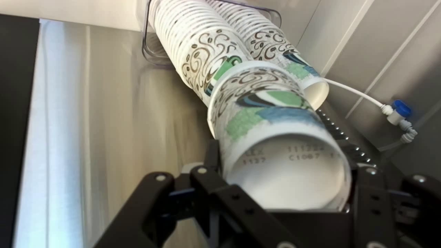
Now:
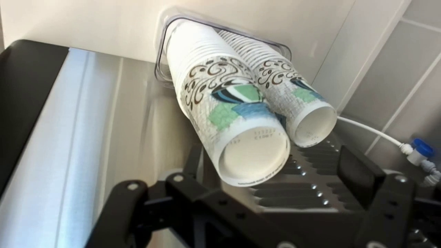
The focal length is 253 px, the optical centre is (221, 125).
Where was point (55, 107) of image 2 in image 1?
[42, 98]
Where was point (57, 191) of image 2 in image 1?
[67, 190]
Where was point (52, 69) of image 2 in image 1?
[28, 51]
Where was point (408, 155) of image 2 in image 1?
[388, 116]
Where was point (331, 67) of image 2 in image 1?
[318, 27]
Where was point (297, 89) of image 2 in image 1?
[290, 64]
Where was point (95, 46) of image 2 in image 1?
[70, 16]
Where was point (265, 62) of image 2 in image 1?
[256, 34]
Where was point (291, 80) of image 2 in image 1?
[284, 53]
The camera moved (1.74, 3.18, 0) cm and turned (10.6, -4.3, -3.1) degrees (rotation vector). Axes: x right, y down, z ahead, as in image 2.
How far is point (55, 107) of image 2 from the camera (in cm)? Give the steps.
Same point in image 1: (42, 98)
Lens distortion: small
Without the rotation = (42, 98) rotated by (-10.6, 4.3, 3.1) degrees = (70, 136)
Parallax in y = 136 - 107 = 29 px
Pixels from centre = 136 - 125 = 11 px
Depth = (focal length * move down - pixels from centre * move ahead) / parallax = (253 * 3.18 - 11 * 0) / 29 = (804.54 - 0) / 29 = 804.54 / 29 = 27.7 cm
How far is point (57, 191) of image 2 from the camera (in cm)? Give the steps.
Same point in image 1: (67, 190)
Lens distortion: small
Without the rotation = (67, 190) rotated by (-10.6, 4.3, 3.1) degrees = (79, 230)
Parallax in y = 230 - 191 = 39 px
Pixels from centre = 230 - 125 = 105 px
Depth = (focal length * move down - pixels from centre * move ahead) / parallax = (253 * 3.18 - 105 * 0) / 39 = (804.54 - 0) / 39 = 804.54 / 39 = 20.6 cm
